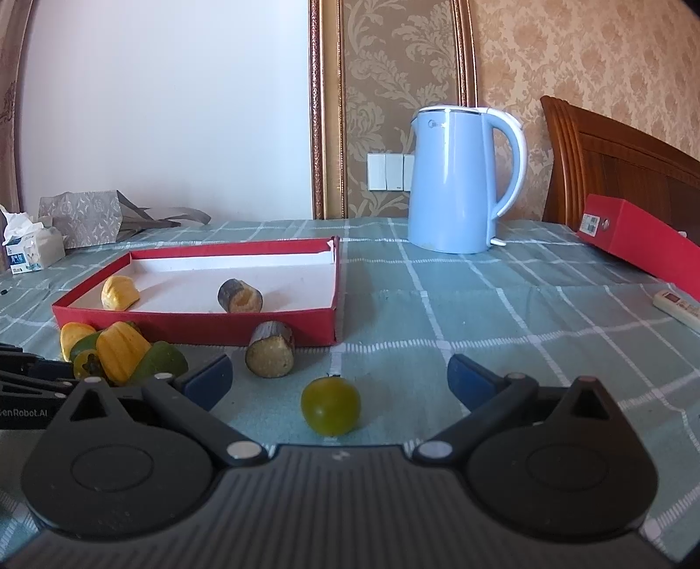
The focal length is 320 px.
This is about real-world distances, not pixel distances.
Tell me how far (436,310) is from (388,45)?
0.69 metres

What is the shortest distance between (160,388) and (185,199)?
0.93 metres

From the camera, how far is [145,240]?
2.034ft

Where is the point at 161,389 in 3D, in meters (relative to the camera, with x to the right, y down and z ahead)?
(-0.048, 0.031, 0.075)

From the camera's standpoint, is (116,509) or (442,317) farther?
(442,317)

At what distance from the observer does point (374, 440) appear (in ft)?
0.57

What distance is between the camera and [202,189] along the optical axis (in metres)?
0.86

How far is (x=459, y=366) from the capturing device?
11.9 cm

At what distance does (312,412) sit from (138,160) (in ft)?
3.27

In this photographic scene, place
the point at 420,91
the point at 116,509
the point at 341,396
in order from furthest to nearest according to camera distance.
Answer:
the point at 420,91 → the point at 341,396 → the point at 116,509

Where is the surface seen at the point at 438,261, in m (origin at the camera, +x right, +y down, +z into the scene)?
(0.144, -0.023, 0.458)

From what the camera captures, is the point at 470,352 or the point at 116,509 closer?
the point at 116,509

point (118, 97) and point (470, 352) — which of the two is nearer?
point (470, 352)

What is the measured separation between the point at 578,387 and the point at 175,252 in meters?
0.48

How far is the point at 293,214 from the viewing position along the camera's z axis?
35.05 inches

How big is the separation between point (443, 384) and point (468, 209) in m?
0.34

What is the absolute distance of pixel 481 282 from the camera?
1.250 feet

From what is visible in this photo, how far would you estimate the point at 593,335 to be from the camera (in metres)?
0.25

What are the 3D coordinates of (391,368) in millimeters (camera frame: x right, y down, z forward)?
(39, 69, 238)

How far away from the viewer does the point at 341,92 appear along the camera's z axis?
2.266 ft

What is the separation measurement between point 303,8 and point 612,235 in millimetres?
919

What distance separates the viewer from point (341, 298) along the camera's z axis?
13.92 inches

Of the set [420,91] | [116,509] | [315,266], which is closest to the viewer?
[116,509]
